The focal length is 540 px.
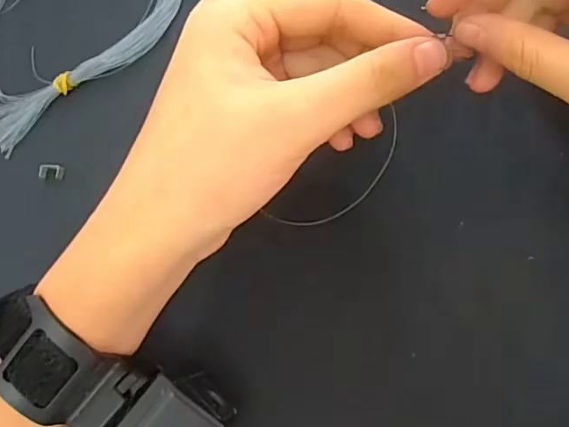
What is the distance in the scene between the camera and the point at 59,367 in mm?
161

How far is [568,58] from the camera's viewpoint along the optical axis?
0.140 m

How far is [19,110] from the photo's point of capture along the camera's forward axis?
268 mm

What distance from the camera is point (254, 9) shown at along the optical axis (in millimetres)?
162

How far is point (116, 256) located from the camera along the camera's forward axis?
15.7 cm

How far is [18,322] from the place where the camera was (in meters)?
0.159

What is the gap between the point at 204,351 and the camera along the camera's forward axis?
0.211m

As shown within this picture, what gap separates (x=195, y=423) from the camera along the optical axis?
0.175 meters
